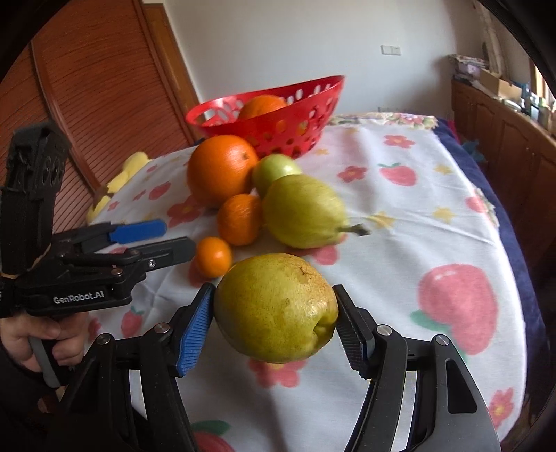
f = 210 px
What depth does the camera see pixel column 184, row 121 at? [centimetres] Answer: 115.1 centimetres
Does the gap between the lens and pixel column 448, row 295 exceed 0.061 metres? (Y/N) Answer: Y
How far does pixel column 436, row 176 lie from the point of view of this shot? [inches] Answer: 8.0 inches
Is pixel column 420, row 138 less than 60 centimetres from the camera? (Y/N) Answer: Y
